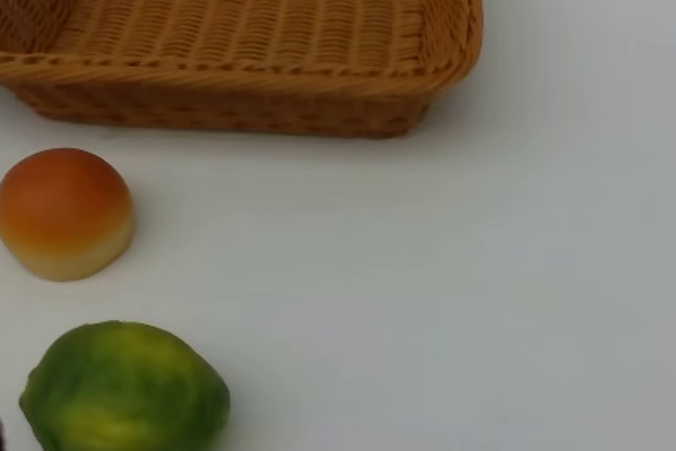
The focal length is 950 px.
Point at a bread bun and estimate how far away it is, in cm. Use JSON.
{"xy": [63, 213], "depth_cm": 46.1}
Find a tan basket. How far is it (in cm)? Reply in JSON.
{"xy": [216, 101], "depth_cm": 52.4}
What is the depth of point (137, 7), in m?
0.634
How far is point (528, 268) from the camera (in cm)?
48.4
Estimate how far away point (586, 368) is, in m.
0.441
